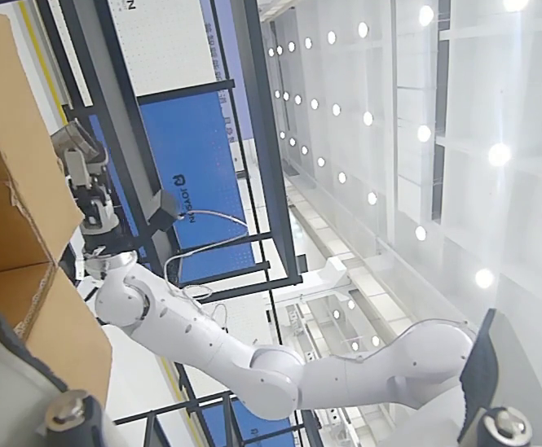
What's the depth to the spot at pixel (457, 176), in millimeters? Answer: 5530 mm
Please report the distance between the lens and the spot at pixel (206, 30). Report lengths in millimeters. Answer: 2770 mm
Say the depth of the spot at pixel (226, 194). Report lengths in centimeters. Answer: 314.6 cm
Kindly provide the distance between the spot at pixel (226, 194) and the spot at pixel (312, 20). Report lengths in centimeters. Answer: 589.7 cm
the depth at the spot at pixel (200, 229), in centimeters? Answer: 317.0 cm
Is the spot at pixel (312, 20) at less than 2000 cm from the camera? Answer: Yes
